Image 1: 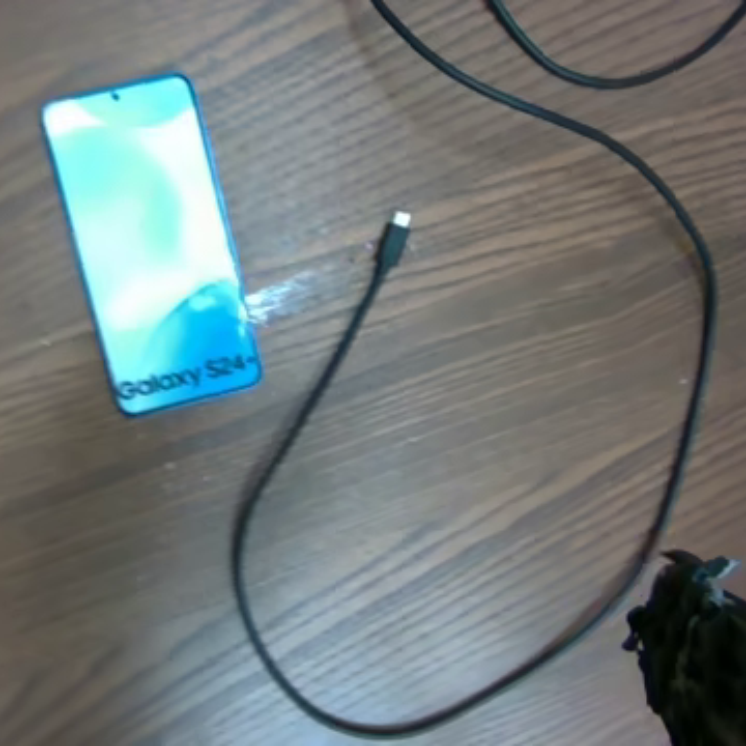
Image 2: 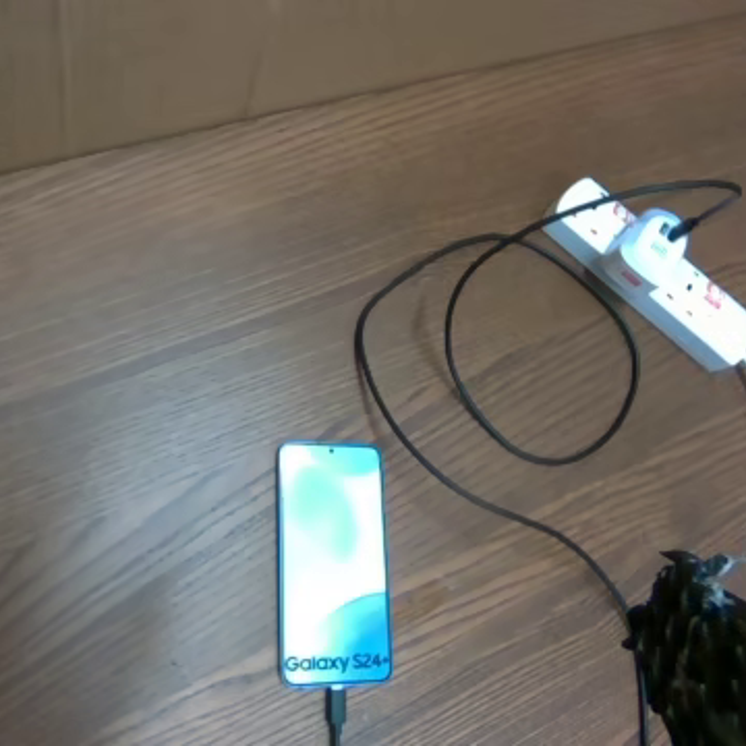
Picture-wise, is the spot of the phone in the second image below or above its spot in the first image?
Below.
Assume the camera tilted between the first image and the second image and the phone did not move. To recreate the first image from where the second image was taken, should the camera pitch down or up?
Down.
